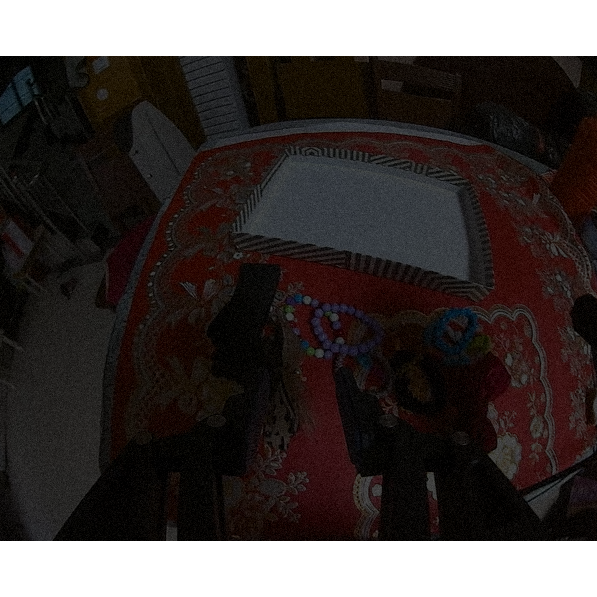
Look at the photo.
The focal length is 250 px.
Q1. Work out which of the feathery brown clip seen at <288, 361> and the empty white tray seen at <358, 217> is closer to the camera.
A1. The feathery brown clip.

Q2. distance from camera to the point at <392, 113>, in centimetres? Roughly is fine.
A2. 71 cm.

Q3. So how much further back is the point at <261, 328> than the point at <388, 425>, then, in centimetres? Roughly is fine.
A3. 17 cm.

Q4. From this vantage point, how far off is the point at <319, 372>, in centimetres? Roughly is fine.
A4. 24 cm.

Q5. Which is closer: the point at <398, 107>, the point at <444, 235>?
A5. The point at <444, 235>.

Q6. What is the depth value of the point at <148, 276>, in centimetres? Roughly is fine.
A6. 33 cm.

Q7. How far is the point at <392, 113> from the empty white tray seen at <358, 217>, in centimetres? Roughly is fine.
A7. 77 cm.

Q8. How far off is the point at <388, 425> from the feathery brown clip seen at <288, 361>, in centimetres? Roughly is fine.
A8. 15 cm.

